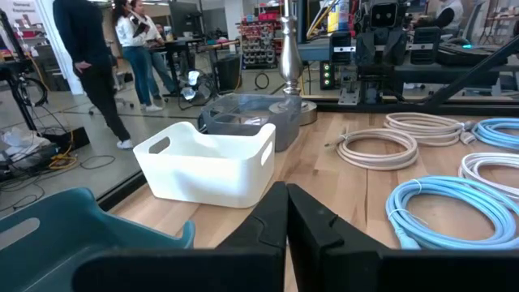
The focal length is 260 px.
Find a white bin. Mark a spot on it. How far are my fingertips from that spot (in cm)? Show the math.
Where the fingertips would meet: at (286, 194), depth ≈ 11.0 cm
White bin: at (212, 169), depth ≈ 35.5 cm
Forward = object depth - fingertip depth = 35.5 - 11.0 = 24.5 cm
Right of the fingertips ≈ -7.7 cm
Down from the fingertips ≈ 0.9 cm
Total distance = sqrt(forward^2 + right^2 + down^2) = sqrt(24.5^2 + (-7.7)^2 + 0.9^2) = 25.7 cm
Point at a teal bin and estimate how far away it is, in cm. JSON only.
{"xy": [60, 230], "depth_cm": 28.8}
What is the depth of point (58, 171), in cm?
241.2
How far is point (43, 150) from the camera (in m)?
2.530
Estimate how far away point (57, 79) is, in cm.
436.0
